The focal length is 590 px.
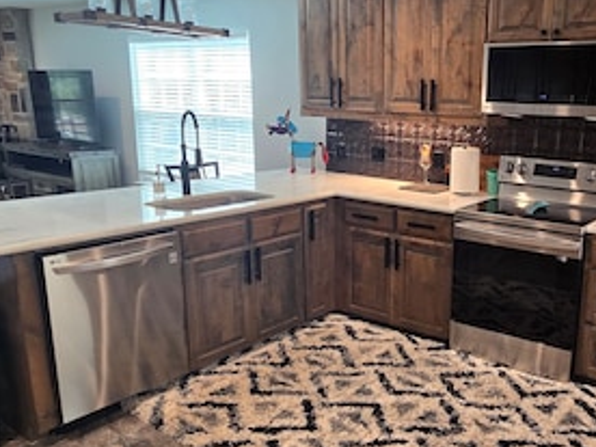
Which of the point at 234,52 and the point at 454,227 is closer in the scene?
the point at 454,227

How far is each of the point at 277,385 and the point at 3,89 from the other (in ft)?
22.3

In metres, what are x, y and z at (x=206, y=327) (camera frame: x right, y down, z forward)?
(-0.45, 0.55, 3.29)

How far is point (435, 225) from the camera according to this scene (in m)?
3.33

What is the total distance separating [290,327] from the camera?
3732 mm

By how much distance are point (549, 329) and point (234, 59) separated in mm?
3785

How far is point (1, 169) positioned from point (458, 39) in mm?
6367

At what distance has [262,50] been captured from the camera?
518cm

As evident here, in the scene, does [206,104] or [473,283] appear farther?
[206,104]

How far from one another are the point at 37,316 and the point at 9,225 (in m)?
0.43

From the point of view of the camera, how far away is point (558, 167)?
10.7 ft

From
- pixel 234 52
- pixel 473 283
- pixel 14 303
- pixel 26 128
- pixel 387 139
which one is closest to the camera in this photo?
pixel 14 303

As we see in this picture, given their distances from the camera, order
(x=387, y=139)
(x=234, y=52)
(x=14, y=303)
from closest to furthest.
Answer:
(x=14, y=303) < (x=387, y=139) < (x=234, y=52)

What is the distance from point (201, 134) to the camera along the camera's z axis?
239 inches

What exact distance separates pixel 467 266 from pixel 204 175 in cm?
340

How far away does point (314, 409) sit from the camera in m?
2.85

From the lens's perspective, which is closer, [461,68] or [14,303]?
[14,303]

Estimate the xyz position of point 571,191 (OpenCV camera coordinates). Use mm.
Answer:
(1608, -196, 3217)

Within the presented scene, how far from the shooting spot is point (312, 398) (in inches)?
116

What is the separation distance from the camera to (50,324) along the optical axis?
271 centimetres

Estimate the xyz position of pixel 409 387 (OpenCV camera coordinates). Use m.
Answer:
(0.58, 0.85, 2.98)

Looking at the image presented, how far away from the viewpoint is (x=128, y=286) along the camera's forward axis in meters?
2.90

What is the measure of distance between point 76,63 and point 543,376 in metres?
6.28
